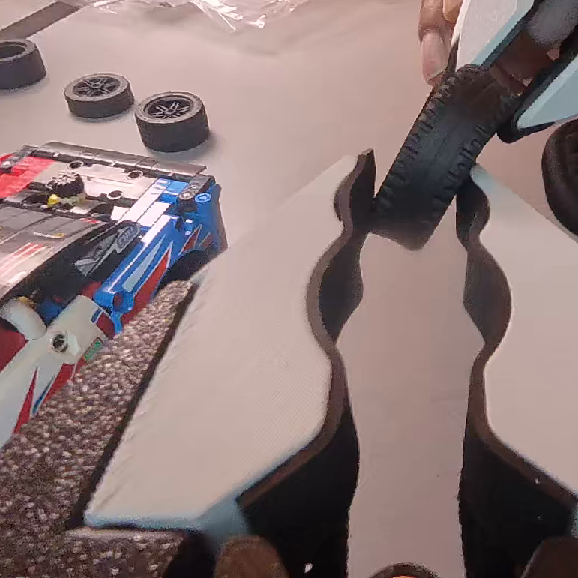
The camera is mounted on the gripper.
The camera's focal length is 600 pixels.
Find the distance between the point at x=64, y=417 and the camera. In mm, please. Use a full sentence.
The depth of the point at x=64, y=417 is 83 millimeters.
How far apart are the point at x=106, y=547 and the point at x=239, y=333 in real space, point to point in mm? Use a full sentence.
In the real scene, the point at x=106, y=547 and the point at x=239, y=333 are separated by 31 millimeters, point to point.
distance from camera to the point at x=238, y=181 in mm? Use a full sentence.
The distance between the lens and the point at x=238, y=181 is 386 millimeters.
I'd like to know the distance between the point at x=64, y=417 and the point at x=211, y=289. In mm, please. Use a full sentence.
The distance of the point at x=64, y=417 from the point at x=211, y=289 is about 27 millimeters.
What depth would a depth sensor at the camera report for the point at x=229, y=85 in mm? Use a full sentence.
The z-distance from the camera to the point at x=229, y=85 is 473 millimeters.
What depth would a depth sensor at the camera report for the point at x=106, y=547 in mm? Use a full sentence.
The depth of the point at x=106, y=547 is 69 millimeters.
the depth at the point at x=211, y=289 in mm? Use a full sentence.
The point at x=211, y=289 lies at roughly 99 millimeters from the camera.
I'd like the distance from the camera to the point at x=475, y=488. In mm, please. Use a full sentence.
The distance from the camera to the point at x=475, y=488 is 81 millimeters.
